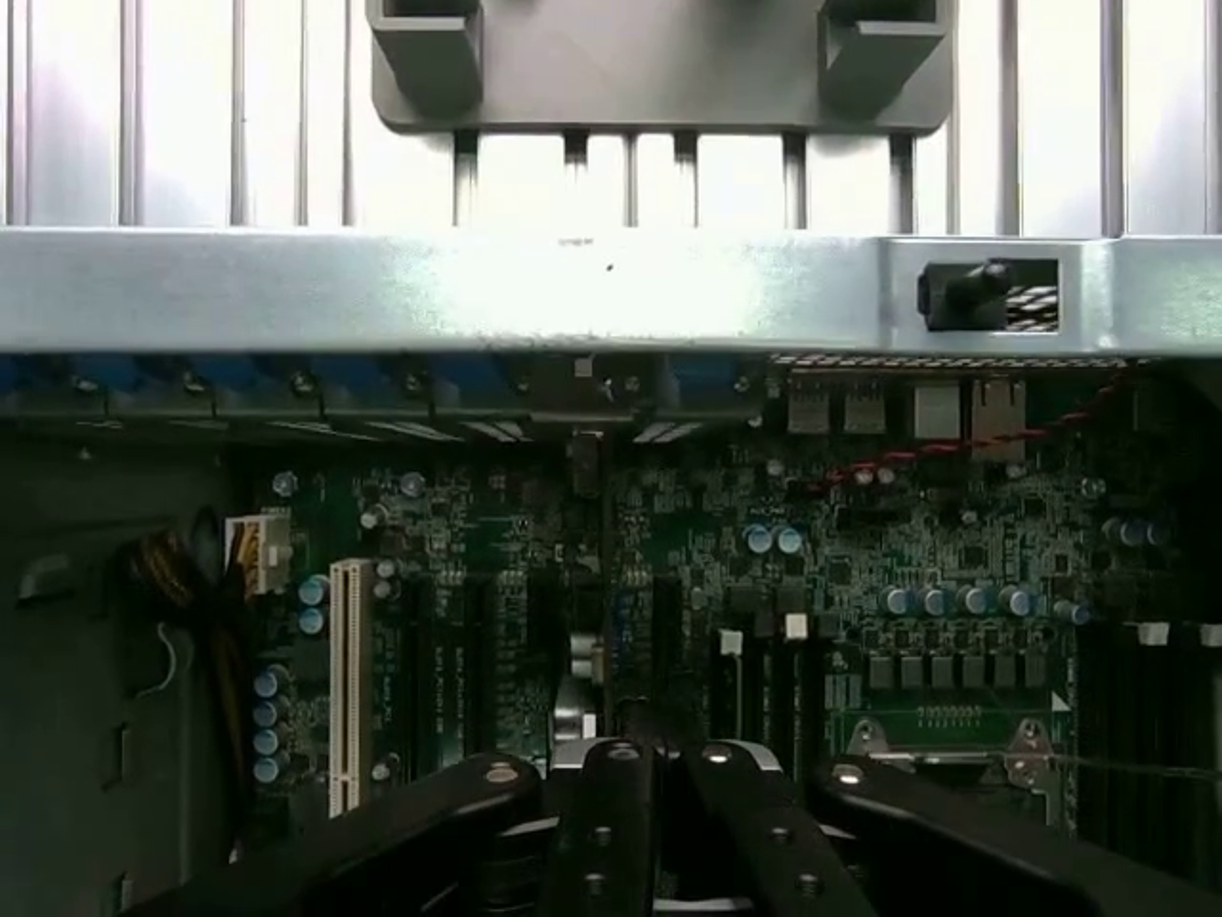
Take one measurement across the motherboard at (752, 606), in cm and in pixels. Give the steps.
Actual span ~ 30.0 cm
Edges: (257, 614), (1150, 600)
Span in the image = sqrt((1150 - 257)**2 + (614 - 600)**2) = 893 px
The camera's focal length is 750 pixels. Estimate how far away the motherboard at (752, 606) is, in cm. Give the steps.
Depth = focal length * actual span / span in the image = 750 * 30.0 / 893 = 25.2 cm
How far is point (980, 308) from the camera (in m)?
0.102
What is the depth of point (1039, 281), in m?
0.103
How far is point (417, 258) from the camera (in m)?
0.099
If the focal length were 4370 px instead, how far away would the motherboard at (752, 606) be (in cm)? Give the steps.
Depth = focal length * actual span / span in the image = 4370 * 30.0 / 893 = 146.8 cm
